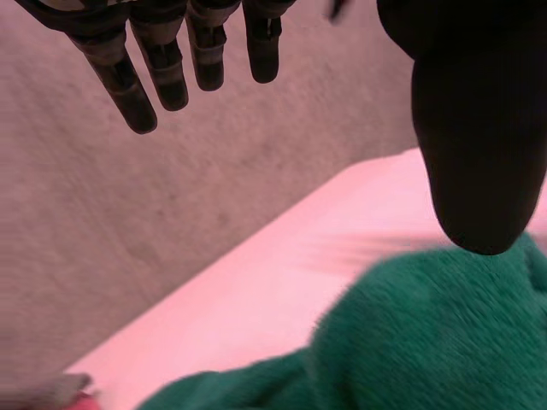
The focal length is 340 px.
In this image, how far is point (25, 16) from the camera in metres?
0.56

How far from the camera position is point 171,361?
16.82 inches

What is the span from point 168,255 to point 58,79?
0.37 meters

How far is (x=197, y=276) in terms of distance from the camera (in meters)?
0.70

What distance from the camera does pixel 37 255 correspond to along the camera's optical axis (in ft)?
1.81

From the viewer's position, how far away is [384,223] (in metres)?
0.52

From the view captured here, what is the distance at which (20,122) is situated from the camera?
1.790 ft

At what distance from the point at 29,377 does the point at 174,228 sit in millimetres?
337

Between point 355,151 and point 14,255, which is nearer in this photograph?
point 14,255

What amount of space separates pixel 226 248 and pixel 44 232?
0.34 meters

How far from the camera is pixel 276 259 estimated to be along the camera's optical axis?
581 mm

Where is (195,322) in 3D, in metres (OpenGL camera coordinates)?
(-0.118, -0.172, -0.501)

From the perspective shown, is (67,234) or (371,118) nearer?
(67,234)

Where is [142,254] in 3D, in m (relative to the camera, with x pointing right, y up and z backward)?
(-0.255, -0.091, -0.646)

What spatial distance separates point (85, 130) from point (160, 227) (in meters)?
0.22

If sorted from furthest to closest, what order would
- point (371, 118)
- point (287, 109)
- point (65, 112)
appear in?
point (371, 118)
point (287, 109)
point (65, 112)

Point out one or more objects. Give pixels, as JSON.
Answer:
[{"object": "green towel", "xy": [410, 342]}]

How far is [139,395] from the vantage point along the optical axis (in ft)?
1.28
